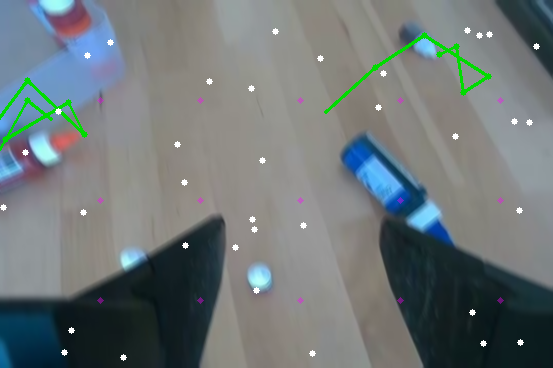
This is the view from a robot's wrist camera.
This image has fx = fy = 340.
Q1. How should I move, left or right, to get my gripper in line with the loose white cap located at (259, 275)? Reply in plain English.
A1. Left, as far as I can tell.

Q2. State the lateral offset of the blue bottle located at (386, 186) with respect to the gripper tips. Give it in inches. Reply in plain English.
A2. 3.4 inches to the right or so.

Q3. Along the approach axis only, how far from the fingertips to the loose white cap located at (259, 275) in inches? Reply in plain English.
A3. 4.5 inches forward.

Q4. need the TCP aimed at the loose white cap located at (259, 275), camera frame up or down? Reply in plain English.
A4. Shift down, then it points at the loose white cap located at (259, 275).

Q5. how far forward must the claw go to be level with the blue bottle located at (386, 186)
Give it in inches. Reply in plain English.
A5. It's 6.6 inches.

